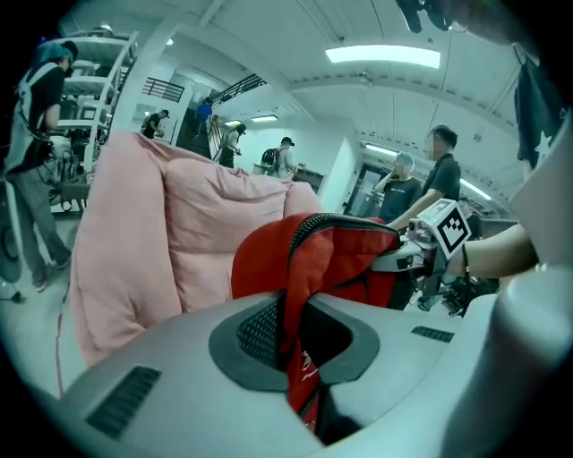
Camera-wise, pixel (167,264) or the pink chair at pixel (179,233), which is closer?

pixel (167,264)

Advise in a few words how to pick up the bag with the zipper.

Pinch a fold of its fabric.

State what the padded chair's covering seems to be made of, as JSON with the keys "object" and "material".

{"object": "padded chair", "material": "fabric"}

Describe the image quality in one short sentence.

The wide-angle view is distorted, with dark corners and a cool greenish tint.

